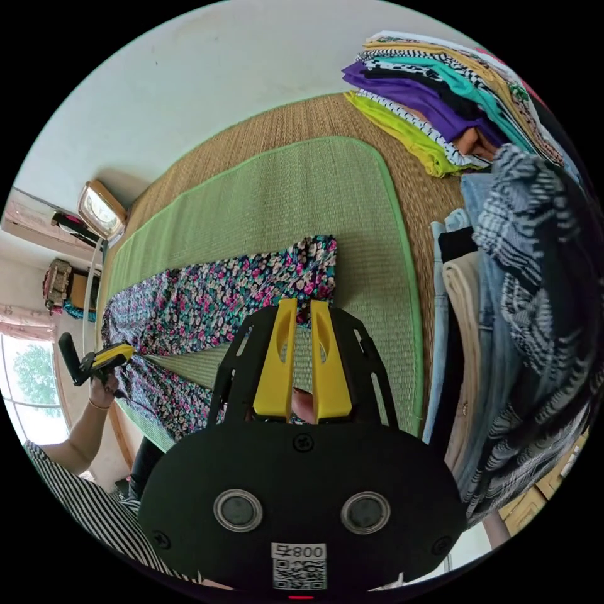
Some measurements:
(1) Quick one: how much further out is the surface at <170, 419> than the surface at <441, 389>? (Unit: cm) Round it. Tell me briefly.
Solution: Depth difference is 12 centimetres.
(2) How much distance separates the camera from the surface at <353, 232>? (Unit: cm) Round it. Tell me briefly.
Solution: It's roughly 20 centimetres from the lens.
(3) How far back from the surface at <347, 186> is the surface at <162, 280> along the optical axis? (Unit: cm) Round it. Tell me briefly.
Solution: 9 centimetres.
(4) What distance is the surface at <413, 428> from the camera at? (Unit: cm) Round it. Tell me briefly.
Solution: Roughly 15 centimetres from the viewpoint.
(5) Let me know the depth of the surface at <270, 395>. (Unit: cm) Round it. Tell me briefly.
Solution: Roughly 6 centimetres.
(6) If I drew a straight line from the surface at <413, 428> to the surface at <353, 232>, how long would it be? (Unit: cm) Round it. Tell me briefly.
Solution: I'd say 24 centimetres.
